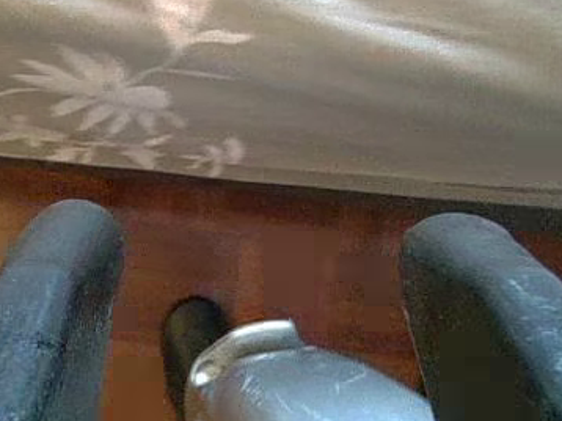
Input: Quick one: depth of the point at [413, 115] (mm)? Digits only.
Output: 332
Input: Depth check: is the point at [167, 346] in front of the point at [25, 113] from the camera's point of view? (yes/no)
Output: no
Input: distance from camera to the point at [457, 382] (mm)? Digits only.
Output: 88
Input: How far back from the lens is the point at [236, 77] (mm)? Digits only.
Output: 309
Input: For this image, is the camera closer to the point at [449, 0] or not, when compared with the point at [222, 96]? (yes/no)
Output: yes
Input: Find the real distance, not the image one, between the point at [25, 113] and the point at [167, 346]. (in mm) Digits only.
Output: 330
